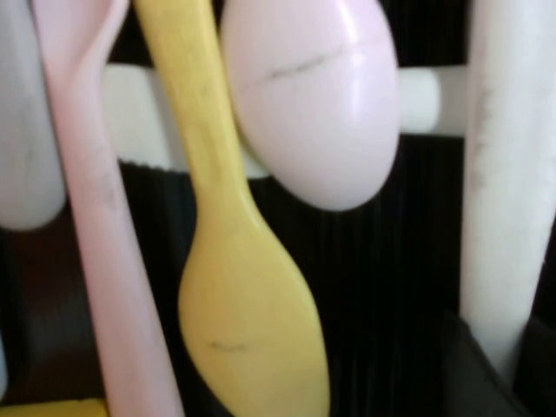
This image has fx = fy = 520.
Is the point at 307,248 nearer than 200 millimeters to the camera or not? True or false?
true
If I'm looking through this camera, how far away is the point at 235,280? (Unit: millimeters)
around 108 millimeters
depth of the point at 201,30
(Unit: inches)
around 3.7 inches
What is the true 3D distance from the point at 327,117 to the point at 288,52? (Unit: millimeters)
around 13 millimeters
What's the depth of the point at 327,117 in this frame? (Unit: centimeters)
around 9.5 centimeters
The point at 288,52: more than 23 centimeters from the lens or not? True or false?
false
